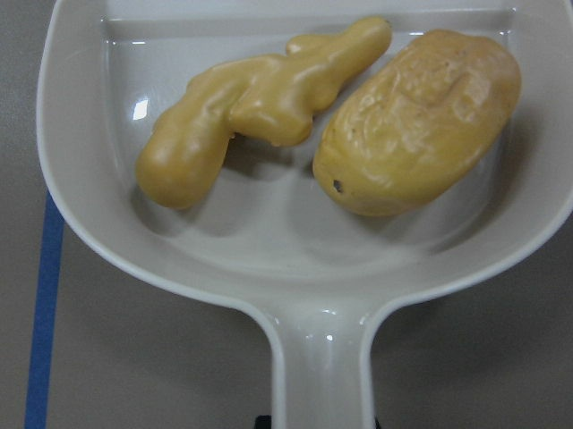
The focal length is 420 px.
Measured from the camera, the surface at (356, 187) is 158 millimeters away.
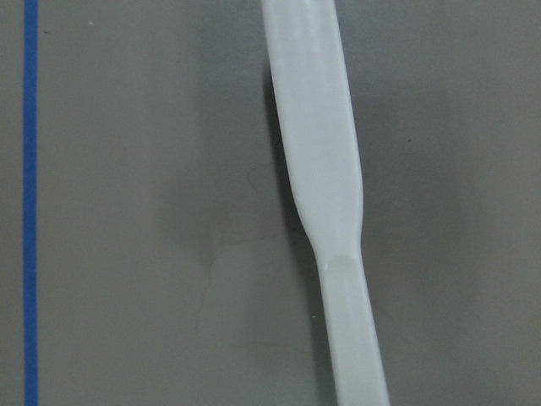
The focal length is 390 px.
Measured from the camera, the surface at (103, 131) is 271 millimeters away.
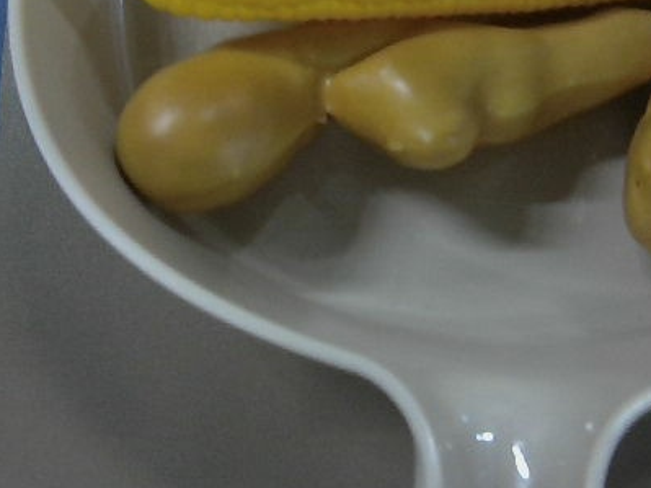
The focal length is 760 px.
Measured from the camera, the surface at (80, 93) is 175 millimeters away.
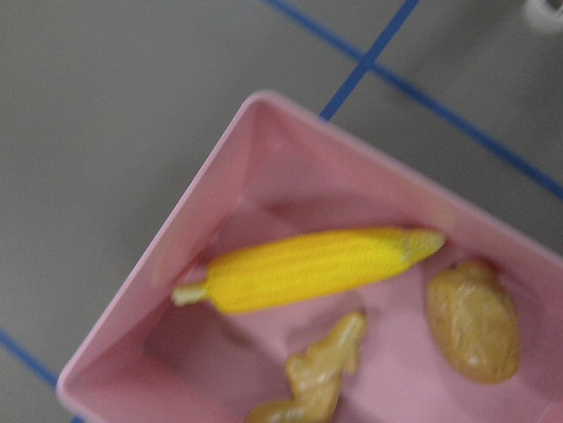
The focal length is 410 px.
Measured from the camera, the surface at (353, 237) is 305 millimeters away.
